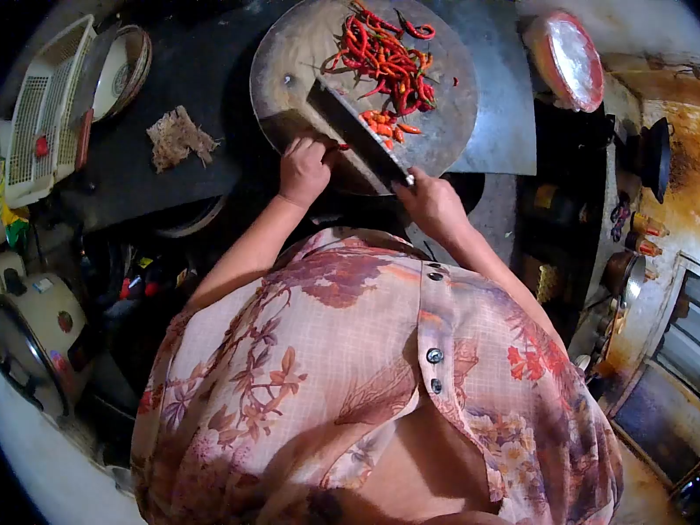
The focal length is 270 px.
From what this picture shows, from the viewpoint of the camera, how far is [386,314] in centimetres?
18.6

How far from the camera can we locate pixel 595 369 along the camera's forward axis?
3.562 ft

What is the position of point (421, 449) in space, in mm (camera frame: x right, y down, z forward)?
(44, 121, 137)

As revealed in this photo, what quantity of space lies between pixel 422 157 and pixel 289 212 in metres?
0.252

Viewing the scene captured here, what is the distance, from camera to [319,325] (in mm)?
175

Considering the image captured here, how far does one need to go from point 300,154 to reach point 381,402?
31.6 centimetres

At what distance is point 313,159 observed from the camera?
13.51 inches

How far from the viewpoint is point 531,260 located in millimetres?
1374

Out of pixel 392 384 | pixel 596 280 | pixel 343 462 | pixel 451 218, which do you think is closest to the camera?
pixel 343 462

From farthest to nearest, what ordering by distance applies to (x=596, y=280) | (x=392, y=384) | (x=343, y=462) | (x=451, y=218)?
(x=596, y=280) → (x=451, y=218) → (x=392, y=384) → (x=343, y=462)

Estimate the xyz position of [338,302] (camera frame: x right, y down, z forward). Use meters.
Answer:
(-0.009, 0.028, 0.187)

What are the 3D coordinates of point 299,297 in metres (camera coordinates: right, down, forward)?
(-0.037, 0.025, 0.190)

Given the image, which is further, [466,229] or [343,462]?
[466,229]

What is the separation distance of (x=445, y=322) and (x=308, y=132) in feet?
1.161

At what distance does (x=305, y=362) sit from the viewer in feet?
0.521

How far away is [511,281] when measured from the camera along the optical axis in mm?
309

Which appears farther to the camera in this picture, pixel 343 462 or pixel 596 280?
pixel 596 280

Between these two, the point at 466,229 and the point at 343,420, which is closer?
the point at 343,420

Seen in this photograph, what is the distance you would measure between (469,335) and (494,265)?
0.582 ft

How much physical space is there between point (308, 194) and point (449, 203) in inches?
7.45

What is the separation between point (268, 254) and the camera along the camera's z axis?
35.4cm

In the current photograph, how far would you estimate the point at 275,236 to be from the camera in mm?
357

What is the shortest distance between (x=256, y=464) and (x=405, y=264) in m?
0.200
